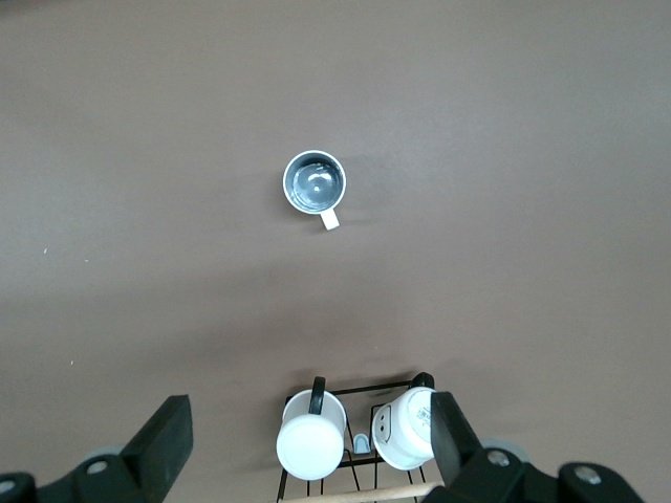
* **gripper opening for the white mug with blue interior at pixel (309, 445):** 8.2 cm
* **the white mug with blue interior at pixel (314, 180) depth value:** 60.6 cm
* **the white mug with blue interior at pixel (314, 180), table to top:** 6.1 cm
